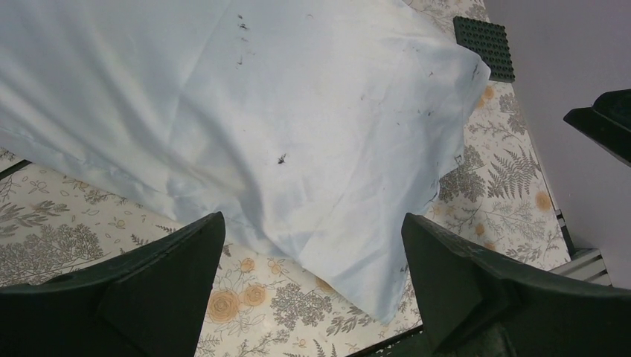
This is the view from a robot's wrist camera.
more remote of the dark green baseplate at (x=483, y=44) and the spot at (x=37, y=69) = dark green baseplate at (x=483, y=44)
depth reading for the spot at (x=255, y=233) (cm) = 39.2
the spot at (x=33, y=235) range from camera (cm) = 35.3
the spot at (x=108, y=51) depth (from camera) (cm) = 25.9
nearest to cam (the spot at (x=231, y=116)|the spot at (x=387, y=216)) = spot at (x=231, y=116)
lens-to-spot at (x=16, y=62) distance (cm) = 26.4
